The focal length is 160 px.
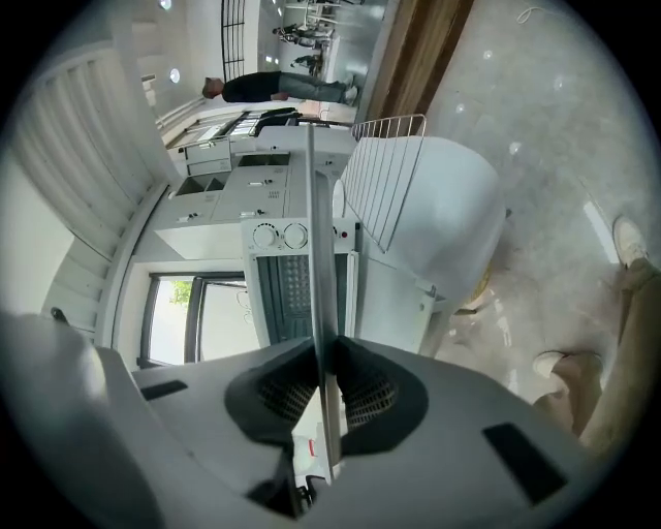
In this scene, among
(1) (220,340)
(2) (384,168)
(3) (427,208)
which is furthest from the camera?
(1) (220,340)

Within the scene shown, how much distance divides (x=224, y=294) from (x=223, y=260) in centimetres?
46.2

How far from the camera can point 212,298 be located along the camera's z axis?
1.308 m

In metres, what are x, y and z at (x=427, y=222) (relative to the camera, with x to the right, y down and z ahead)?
(0.130, -0.052, 0.185)

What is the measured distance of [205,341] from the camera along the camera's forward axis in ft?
3.631

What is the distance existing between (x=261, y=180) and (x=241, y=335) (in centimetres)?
135.4

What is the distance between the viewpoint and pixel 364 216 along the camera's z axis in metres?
0.349

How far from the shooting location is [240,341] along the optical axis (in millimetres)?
1250

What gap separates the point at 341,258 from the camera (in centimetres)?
38.2

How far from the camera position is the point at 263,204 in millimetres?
882

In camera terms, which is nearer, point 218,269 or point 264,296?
point 264,296

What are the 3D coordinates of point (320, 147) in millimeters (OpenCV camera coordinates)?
(-83, -1065, 1256)

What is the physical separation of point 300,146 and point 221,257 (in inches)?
46.31

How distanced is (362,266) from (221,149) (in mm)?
1362

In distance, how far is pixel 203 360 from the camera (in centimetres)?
103.0

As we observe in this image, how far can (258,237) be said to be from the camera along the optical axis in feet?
0.995

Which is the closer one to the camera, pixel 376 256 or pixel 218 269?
pixel 376 256
